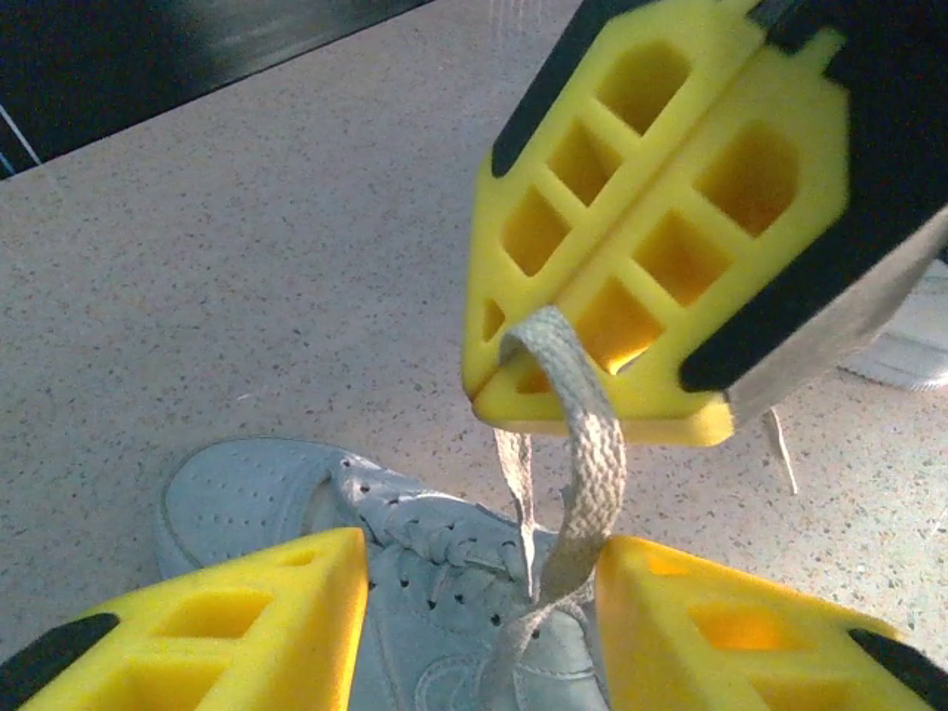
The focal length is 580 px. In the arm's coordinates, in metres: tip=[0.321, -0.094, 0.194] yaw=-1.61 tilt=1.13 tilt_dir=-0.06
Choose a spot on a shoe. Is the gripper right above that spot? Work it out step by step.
Shoe: pixel (907, 356)
Where the gripper would land: (473, 672)
Offset right in the image ≈ 0.238 m
Offset up in the image ≈ 0.163 m
Image right, in the arm's axes = (cos(yaw), sin(yaw)) = (cos(-1.61), sin(-1.61)) = (-0.039, -0.999)
Image up, in the arm's axes = (-sin(yaw), cos(yaw)) = (0.999, -0.039)
Move = offset right × image right + offset up × image up = 0.238 × (-0.039, -0.999) + 0.163 × (0.999, -0.039) = (0.154, -0.244) m
Goal = tip + move = (0.321, -0.094) + (0.154, -0.244) = (0.475, -0.338) m
Distance to move = √(0.154² + (-0.244)²) = 0.289 m
Lined up (within 0.02 m)? 0.289 ≥ 0.02, so no
